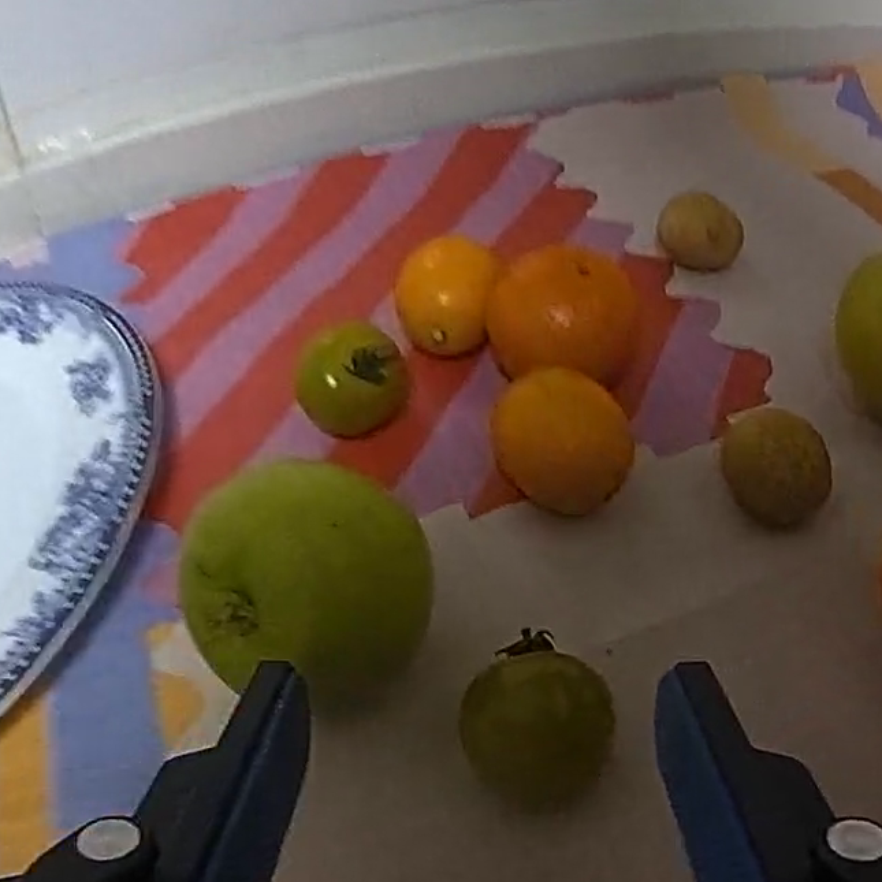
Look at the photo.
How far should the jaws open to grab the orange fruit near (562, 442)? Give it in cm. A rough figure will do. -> around 4 cm
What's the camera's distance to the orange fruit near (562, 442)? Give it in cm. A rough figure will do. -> around 19 cm
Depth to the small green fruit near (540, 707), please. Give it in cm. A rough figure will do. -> around 14 cm
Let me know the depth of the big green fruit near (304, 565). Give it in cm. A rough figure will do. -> around 14 cm
